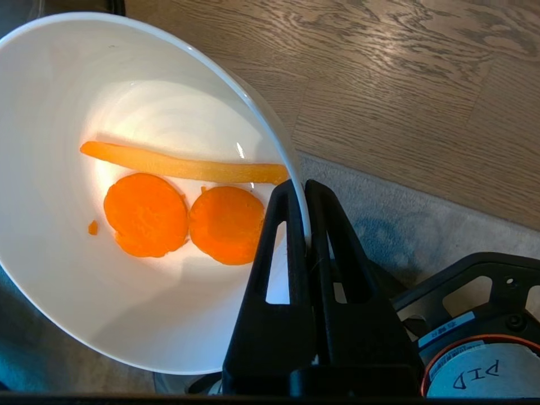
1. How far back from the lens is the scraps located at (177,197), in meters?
0.141 meters
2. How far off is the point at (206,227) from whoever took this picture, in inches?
5.5 inches
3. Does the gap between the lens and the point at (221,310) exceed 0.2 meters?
Nope
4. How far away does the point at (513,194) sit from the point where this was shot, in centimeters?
67.6 centimeters
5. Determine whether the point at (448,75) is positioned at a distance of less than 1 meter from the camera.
Yep
